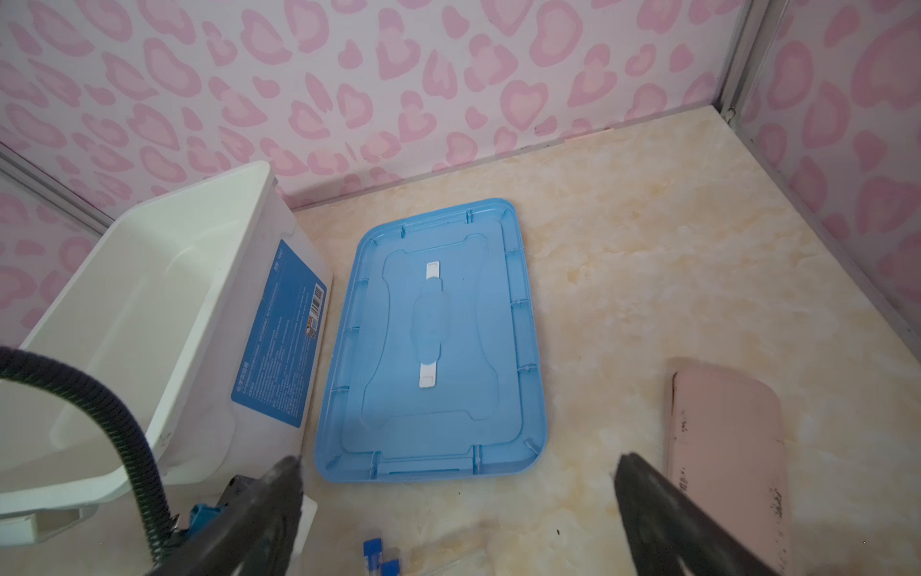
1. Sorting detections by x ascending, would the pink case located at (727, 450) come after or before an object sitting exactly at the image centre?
after
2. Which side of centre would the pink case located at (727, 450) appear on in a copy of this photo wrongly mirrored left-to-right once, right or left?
left
